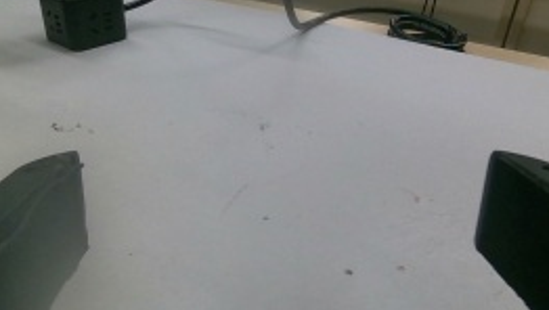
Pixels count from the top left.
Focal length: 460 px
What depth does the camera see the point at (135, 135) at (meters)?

About 0.274 meters

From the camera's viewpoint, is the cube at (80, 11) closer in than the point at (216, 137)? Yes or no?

No

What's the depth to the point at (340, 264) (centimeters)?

About 19.3 centimeters

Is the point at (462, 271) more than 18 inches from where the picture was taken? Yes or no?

No

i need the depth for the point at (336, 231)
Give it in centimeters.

About 21.0 centimeters

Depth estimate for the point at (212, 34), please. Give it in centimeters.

About 43.8 centimeters

